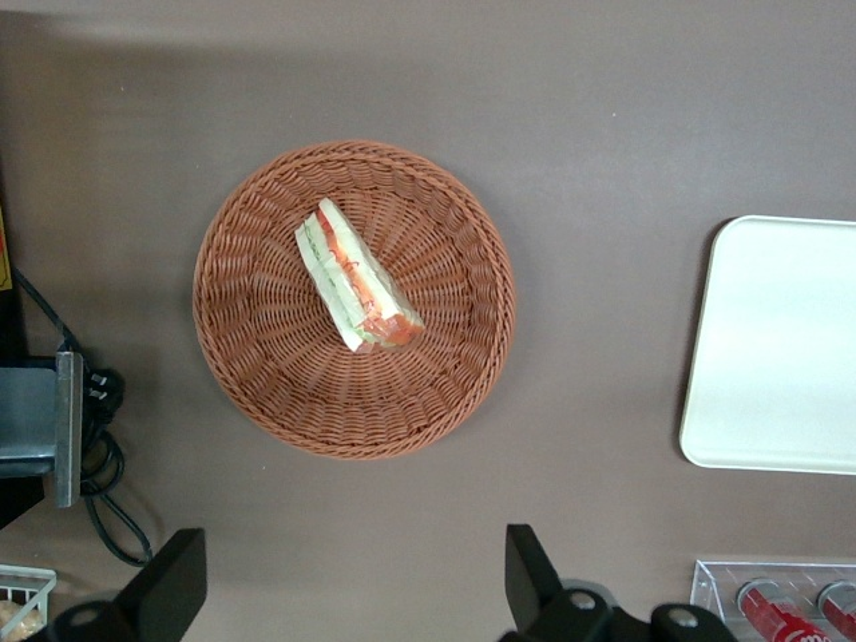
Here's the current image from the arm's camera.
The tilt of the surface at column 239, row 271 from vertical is 30 deg.
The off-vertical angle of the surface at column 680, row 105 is 90 deg.
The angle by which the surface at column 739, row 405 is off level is 1 deg.
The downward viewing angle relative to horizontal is 79 deg.
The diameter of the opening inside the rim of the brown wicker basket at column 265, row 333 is 27.4 cm.
